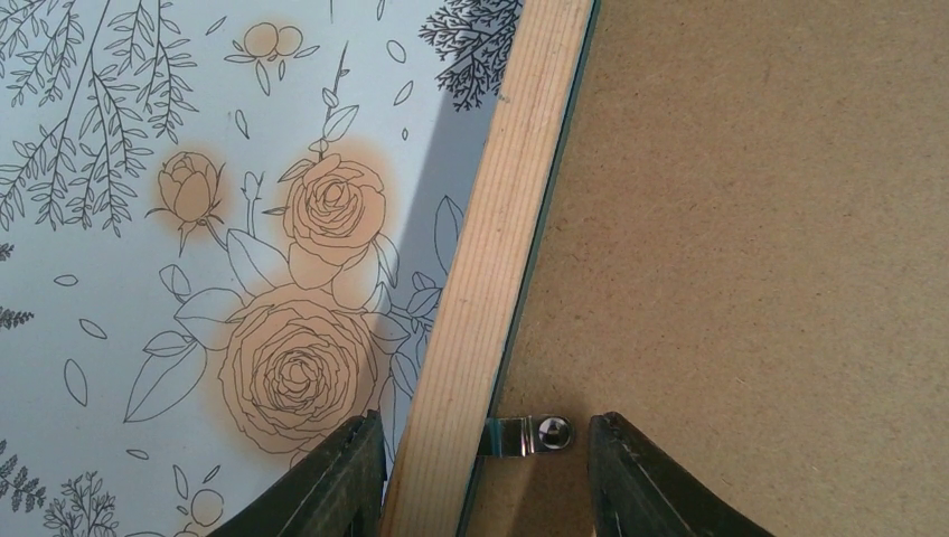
(1) Distance, please: fingertips to the metal clip.
Solution: 0.3 inches
